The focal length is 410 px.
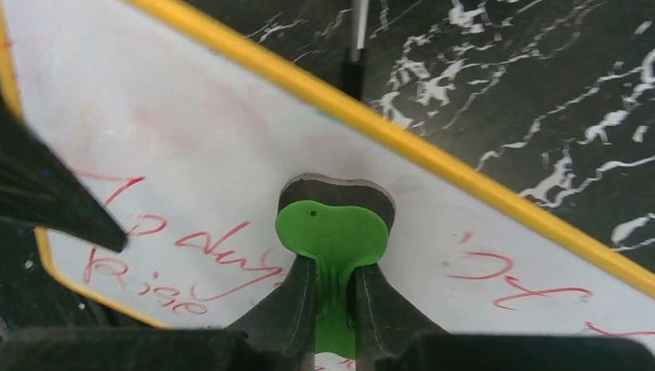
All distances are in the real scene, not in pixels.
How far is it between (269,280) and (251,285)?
0.013m

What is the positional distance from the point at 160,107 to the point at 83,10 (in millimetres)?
32

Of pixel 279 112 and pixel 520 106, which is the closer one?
pixel 279 112

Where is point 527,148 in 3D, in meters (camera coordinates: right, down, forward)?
(0.136, -0.025, 0.272)

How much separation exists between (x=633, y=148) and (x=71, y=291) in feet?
1.375

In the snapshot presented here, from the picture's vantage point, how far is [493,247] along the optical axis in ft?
0.469

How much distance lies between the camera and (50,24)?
12.5 centimetres

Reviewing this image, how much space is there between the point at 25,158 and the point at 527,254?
0.188 meters

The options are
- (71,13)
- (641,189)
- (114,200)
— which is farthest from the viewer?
(641,189)

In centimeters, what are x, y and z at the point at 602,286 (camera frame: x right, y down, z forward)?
(10.1, 3.7, 14.2)

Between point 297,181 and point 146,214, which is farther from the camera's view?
point 146,214

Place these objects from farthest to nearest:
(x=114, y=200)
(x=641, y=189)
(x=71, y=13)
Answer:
(x=641, y=189)
(x=114, y=200)
(x=71, y=13)

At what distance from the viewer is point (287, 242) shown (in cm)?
12.8

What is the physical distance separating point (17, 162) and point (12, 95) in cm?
2.4

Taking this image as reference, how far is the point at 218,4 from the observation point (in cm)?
29.8

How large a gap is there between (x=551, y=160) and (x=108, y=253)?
27.3cm

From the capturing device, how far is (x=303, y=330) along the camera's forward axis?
0.078 m

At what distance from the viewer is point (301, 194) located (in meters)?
0.124

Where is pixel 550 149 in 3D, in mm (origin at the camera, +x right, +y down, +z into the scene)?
(151, -24, 270)

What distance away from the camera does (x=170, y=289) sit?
0.209 metres

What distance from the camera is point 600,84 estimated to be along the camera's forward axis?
0.266m

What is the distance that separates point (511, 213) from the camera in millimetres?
136
